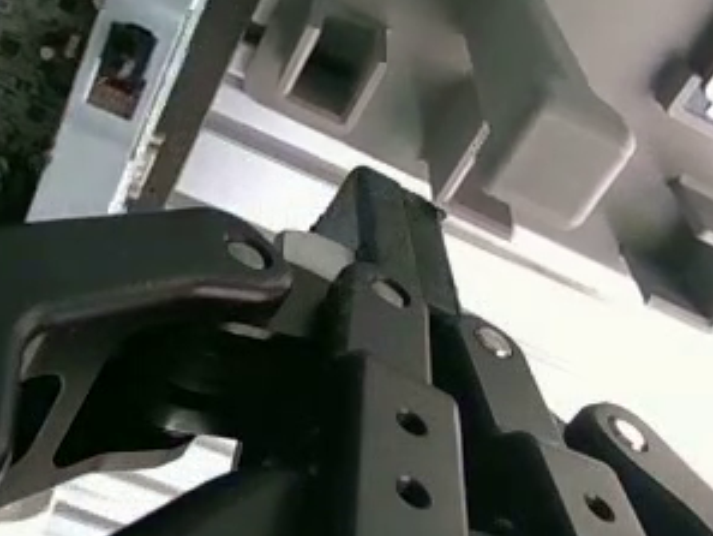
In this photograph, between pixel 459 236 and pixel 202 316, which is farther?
pixel 459 236

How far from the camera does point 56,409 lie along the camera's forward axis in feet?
0.312

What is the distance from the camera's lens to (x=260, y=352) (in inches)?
4.32

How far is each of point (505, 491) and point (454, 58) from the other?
0.903 feet

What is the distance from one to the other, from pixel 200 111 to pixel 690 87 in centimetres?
18.0

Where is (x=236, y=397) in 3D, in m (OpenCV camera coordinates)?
(-0.014, 0.015, 0.110)

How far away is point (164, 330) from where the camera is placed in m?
0.106

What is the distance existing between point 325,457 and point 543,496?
0.90 inches

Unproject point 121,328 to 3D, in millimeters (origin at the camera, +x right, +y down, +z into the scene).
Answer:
(-24, 6, 96)

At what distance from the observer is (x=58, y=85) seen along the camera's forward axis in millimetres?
348

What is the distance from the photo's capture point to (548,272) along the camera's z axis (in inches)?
16.26

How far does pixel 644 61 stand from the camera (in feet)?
1.170

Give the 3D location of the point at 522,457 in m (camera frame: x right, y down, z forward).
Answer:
(0.017, 0.020, 0.101)

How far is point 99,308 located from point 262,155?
296mm

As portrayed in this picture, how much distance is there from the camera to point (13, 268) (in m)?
0.090

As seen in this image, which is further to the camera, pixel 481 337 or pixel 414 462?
pixel 481 337

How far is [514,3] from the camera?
0.302m

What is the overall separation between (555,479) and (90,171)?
0.136 metres

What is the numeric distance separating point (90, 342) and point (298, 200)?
30.3 cm

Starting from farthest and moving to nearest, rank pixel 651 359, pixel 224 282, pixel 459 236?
pixel 651 359, pixel 459 236, pixel 224 282

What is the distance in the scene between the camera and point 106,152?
0.198 metres

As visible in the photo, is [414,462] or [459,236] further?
[459,236]

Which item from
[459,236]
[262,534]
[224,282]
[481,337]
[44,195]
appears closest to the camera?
[262,534]
